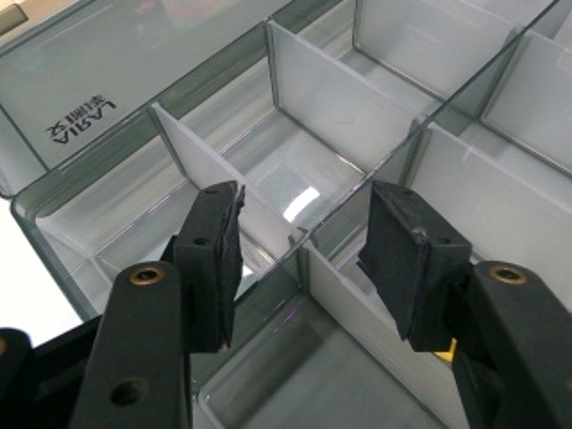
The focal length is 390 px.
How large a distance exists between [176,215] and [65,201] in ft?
0.124

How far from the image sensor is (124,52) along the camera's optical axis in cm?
18.9

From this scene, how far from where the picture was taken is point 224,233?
7.2 centimetres

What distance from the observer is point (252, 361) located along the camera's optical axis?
0.118 m

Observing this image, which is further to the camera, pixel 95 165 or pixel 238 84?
pixel 238 84

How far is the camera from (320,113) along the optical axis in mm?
143

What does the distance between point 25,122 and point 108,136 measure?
0.094 m

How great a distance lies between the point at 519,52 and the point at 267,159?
0.091 m

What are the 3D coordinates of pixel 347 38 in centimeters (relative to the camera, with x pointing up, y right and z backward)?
(8.2, 2.9, -18.0)

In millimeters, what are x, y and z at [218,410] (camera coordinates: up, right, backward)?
(-57, -20, -113)

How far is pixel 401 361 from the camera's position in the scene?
0.089 m

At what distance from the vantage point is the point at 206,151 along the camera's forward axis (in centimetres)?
10.0

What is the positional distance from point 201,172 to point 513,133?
116mm

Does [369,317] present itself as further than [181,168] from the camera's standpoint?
No

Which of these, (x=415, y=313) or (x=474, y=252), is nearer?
(x=415, y=313)

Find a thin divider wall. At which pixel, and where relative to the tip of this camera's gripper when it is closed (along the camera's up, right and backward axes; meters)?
(320, 269), offset (-0.010, 0.000, 0.023)

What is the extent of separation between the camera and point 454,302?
6.1cm

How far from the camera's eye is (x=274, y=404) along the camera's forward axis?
11.3cm
